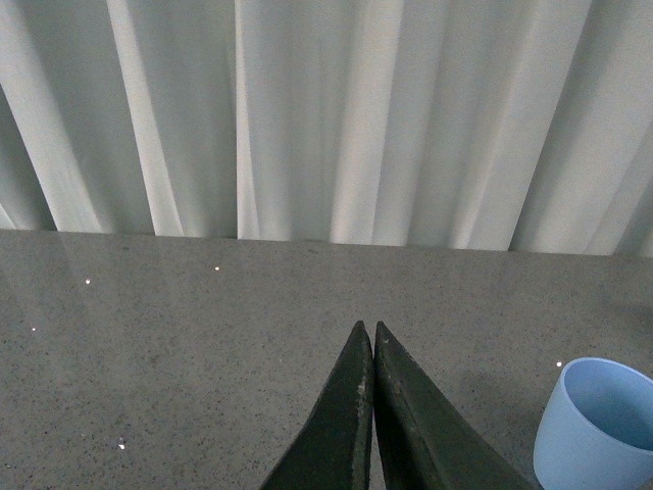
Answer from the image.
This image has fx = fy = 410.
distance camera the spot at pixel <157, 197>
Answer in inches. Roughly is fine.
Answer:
23 in
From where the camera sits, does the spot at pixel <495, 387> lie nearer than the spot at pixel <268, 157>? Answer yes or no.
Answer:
Yes
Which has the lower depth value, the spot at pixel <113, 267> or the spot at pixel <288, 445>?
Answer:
The spot at pixel <288, 445>
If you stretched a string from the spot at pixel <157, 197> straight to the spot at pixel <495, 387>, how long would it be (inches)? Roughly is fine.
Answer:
20 in
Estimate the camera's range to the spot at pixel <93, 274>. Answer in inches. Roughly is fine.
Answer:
22 in
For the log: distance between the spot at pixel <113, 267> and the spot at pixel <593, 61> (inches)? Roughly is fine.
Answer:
27 in
